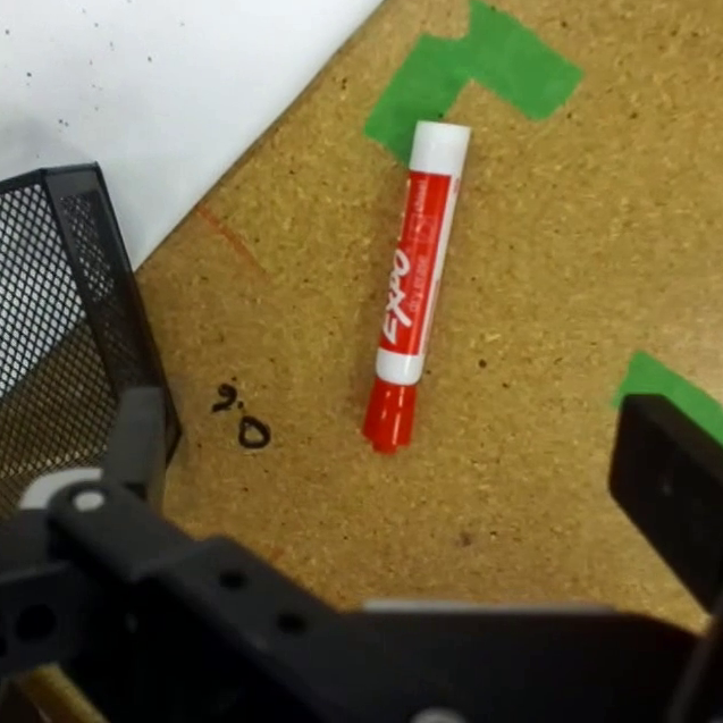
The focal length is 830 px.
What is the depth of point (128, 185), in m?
0.306
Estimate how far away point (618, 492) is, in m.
0.159
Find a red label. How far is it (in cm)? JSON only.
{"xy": [417, 267], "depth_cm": 28.5}
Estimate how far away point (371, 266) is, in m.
0.304
